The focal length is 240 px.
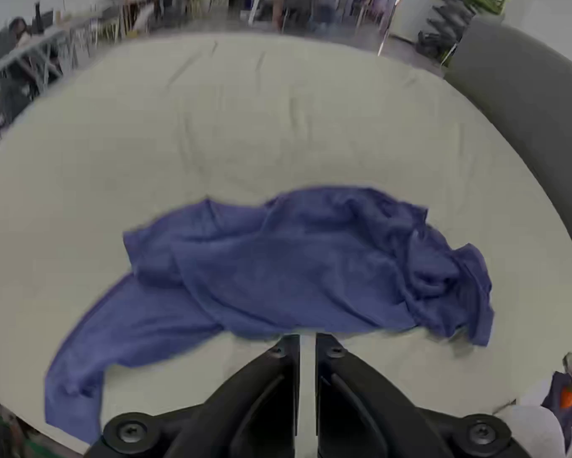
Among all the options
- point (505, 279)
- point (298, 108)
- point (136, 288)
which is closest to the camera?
point (136, 288)

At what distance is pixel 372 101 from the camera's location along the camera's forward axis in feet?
1.779

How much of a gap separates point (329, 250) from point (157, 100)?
50.9 cm

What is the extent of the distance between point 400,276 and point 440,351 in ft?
0.366

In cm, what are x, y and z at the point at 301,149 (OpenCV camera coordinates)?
(2.5, -13.5, 39.1)

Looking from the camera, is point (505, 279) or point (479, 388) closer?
point (479, 388)

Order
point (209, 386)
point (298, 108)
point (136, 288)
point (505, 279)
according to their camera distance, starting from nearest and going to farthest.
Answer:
1. point (209, 386)
2. point (136, 288)
3. point (505, 279)
4. point (298, 108)

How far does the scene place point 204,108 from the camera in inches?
17.21

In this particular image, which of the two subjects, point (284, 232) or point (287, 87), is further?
point (287, 87)

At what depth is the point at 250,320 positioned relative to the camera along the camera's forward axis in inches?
8.98

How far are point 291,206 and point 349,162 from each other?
0.569 feet

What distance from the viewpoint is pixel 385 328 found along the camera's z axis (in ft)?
0.772

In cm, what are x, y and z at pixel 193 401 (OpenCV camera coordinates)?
(-9.2, 16.4, 18.0)

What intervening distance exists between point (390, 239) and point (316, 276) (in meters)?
0.103

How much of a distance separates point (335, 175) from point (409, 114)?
0.383 m

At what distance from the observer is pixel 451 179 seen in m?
0.411

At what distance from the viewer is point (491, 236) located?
0.341 meters

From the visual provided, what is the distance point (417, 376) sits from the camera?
0.208 metres

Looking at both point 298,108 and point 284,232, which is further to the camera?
point 298,108

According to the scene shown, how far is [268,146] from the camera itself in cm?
38.5

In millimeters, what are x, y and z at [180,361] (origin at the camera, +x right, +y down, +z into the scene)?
(-108, 131, 201)

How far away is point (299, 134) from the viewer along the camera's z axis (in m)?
0.415

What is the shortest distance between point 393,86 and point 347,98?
272mm
